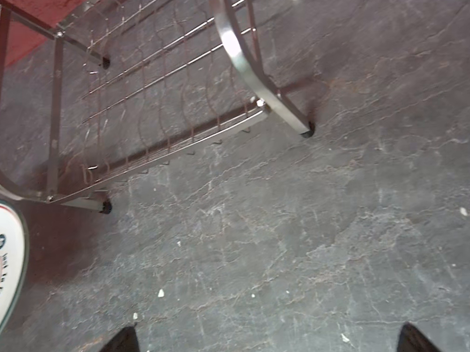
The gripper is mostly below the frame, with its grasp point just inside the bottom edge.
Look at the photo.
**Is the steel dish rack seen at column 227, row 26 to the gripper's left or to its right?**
left

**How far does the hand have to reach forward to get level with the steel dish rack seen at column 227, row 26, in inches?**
6.6

